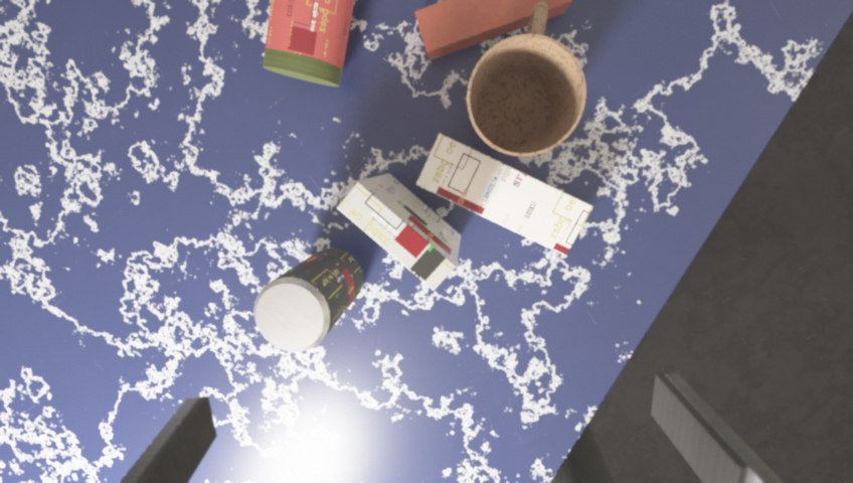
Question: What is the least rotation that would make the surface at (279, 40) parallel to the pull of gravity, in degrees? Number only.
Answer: 70

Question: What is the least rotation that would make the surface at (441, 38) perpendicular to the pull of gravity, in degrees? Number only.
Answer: 0

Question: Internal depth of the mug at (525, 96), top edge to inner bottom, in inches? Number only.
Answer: 4.2

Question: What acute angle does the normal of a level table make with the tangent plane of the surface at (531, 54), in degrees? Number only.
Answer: 3

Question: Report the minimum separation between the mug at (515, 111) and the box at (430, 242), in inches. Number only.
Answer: 3.3

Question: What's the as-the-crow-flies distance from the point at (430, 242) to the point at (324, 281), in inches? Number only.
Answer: 4.2

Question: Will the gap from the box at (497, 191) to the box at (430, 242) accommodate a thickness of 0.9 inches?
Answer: nope

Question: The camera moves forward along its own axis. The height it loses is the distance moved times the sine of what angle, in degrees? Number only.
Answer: 77

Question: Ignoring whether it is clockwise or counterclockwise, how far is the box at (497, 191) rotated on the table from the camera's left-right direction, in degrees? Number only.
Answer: 25

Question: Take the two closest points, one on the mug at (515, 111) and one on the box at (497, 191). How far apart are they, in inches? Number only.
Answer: 0.4

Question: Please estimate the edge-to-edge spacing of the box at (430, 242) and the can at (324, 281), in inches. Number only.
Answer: 2.6

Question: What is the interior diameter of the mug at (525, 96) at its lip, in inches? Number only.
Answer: 3.2

